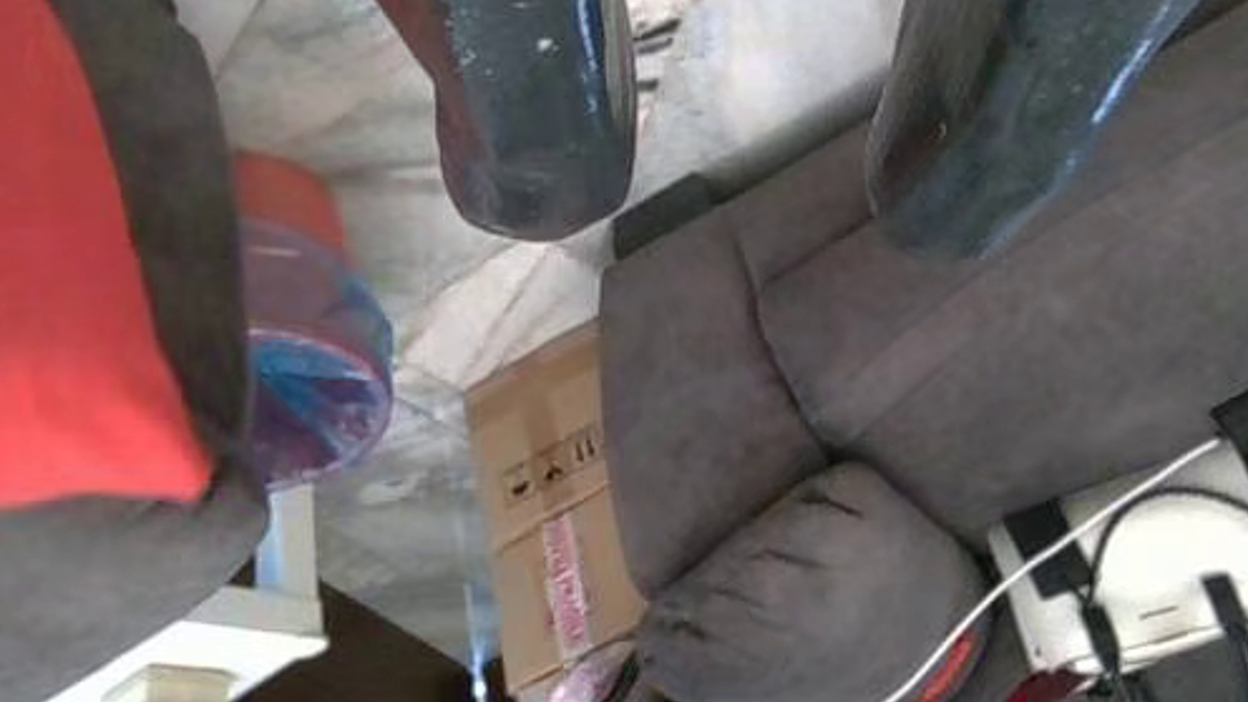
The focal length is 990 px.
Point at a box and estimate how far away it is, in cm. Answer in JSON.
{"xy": [567, 595], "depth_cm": 118.6}
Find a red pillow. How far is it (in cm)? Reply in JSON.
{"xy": [18, 383], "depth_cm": 35.3}
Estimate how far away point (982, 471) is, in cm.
97.4
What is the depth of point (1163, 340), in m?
0.877
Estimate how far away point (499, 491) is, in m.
1.301
